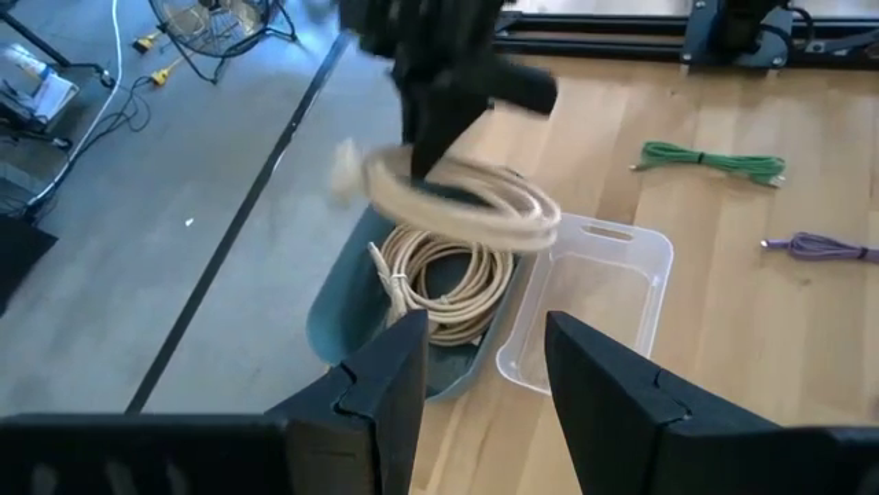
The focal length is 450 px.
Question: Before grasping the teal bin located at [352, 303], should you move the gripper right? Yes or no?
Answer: no

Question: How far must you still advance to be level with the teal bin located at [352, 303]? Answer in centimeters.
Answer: 39.0

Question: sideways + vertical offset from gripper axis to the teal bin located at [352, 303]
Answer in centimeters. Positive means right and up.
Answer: (-12.3, -18.7)

